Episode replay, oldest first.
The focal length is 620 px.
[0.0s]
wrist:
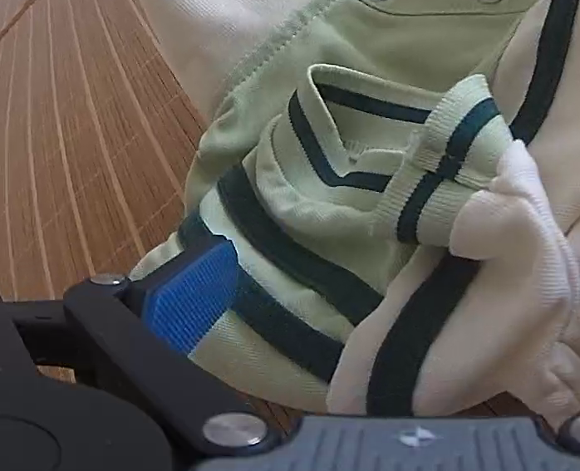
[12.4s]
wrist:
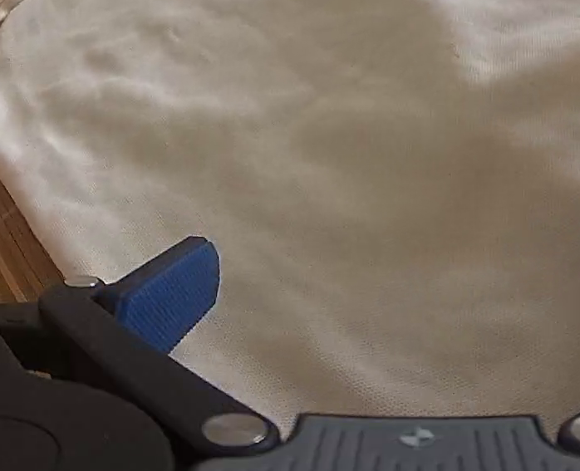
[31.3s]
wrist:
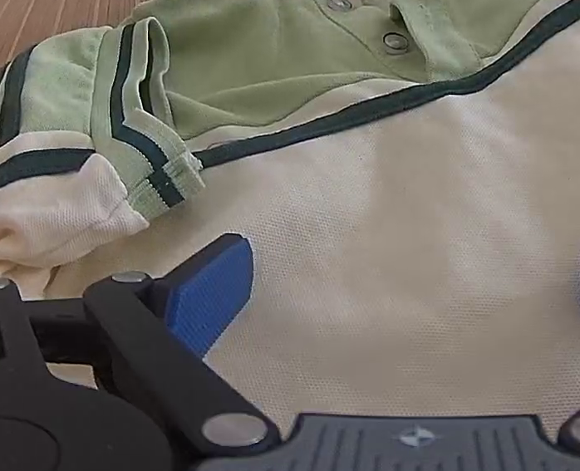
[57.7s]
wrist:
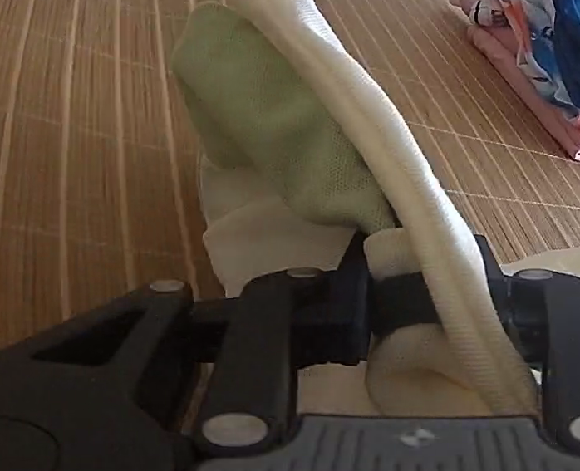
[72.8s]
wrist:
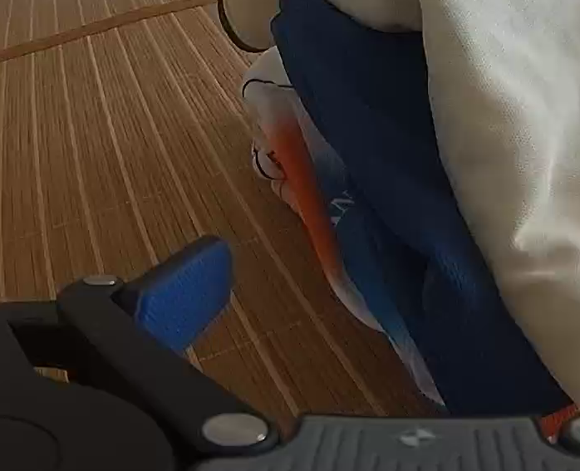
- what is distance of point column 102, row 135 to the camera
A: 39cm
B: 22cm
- A
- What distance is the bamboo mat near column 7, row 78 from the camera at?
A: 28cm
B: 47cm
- B
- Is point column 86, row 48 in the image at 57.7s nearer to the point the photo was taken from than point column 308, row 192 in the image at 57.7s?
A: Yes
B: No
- B
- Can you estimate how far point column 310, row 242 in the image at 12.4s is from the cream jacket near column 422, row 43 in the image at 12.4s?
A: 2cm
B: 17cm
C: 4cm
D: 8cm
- D
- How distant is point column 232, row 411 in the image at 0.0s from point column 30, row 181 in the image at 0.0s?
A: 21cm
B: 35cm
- B
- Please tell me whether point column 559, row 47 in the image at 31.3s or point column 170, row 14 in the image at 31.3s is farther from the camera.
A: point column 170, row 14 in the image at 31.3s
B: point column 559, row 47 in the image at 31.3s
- A
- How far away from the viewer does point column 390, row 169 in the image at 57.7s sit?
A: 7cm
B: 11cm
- B
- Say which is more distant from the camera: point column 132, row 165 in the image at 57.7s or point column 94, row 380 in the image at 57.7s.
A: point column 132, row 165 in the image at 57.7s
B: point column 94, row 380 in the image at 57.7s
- A
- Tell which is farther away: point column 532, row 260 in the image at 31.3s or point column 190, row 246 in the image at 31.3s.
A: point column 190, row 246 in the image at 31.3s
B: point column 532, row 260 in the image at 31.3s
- A
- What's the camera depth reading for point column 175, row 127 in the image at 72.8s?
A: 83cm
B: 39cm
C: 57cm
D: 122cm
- B
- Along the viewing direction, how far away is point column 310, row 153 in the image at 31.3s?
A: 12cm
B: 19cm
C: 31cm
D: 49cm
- B
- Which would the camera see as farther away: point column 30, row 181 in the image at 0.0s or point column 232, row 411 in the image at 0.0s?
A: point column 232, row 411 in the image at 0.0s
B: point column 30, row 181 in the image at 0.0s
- B
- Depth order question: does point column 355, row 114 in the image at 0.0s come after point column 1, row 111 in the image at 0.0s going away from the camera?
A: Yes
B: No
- B
